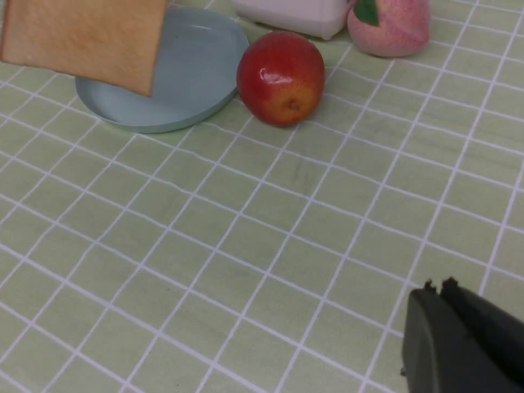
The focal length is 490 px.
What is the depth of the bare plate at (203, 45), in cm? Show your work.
Actual size: about 17.5 cm
Edges: (110, 122), (239, 26)
Size in the image = sqrt((239 - 110)^2 + (122 - 26)^2) = 161 px
Distance from the camera = focal length * actual size / size in the image = 490 * 17.5 / 161 = 53.3 cm
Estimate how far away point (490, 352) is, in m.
0.085
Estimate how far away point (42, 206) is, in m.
0.454
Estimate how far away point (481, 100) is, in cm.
45.6
